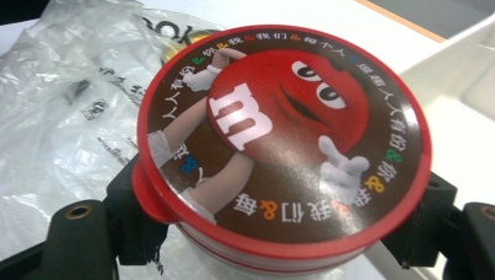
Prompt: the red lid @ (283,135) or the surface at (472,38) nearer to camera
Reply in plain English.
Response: That's the red lid @ (283,135).

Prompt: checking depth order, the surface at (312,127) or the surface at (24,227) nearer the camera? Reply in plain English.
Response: The surface at (312,127) is in front.

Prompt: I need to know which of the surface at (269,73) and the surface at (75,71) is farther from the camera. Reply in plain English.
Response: Probably the surface at (75,71).

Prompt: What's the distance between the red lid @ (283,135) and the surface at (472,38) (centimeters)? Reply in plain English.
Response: Around 23.6 centimetres, point to point.

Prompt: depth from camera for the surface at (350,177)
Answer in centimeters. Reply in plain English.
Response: The depth is 6.1 centimetres.

